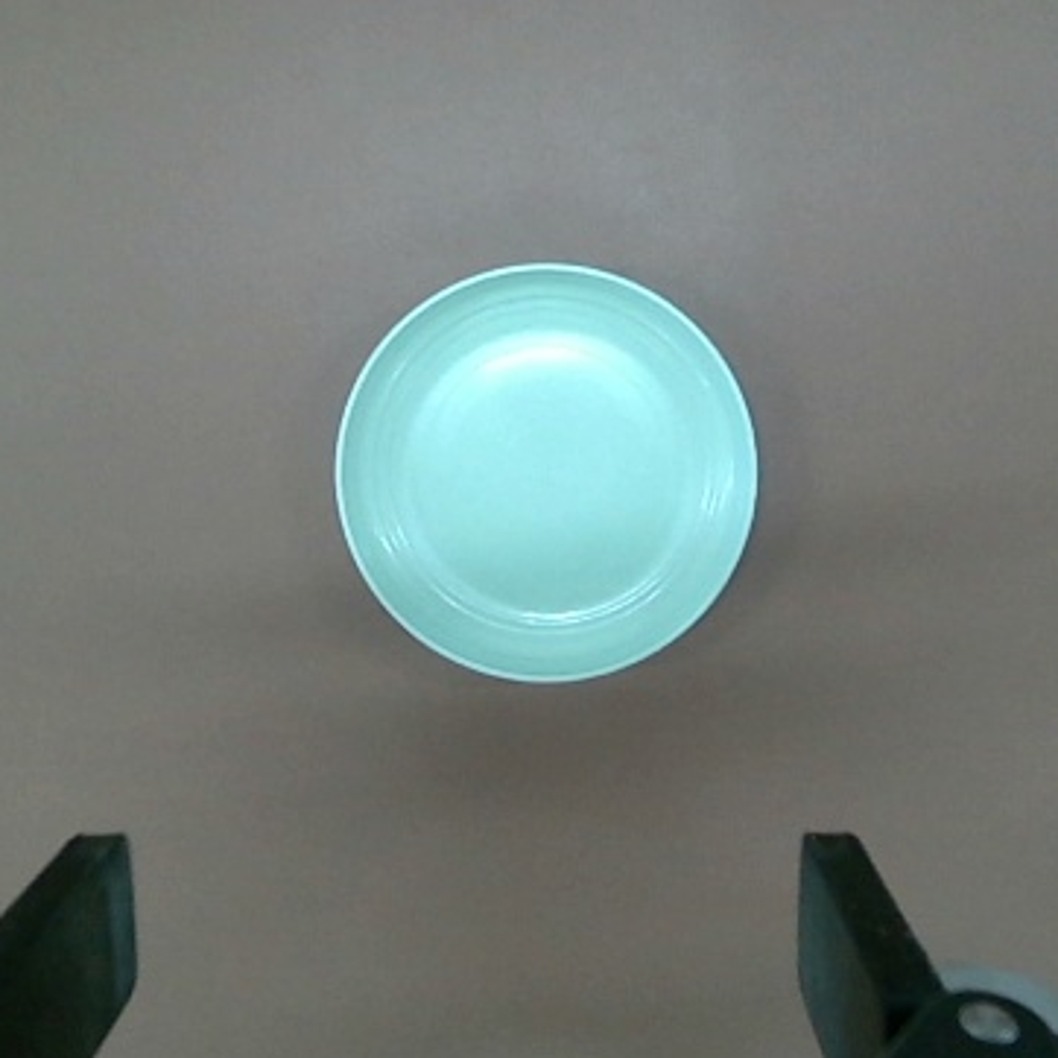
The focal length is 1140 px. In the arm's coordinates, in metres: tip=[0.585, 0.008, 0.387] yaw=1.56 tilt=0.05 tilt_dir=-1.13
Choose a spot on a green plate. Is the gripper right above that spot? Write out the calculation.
Green plate: at (550, 474)
Spot straight below the gripper: (556, 472)
Gap right in the picture ≈ -0.003 m
Gap up in the picture ≈ -0.001 m
Picture right, in the arm's axes = (cos(yaw), sin(yaw)) = (cos(1.56), sin(1.56)) = (0.011, 1.000)
Picture up, in the arm's axes = (-sin(yaw), cos(yaw)) = (-1.000, 0.011)
Move = gap right * picture right + gap up * picture up = -0.003 * (0.011, 1.000) + (-0.001) * (-1.000, 0.011) = (0.001, -0.003) m
Goal = tip + move = (0.585, 0.008) + (0.001, -0.003) = (0.586, 0.005) m
Distance to move = sqrt(0.001^2 + (-0.003)^2) = 0.003 m
Lined up (within 0.02 m)? 0.003 < 0.02, so yes
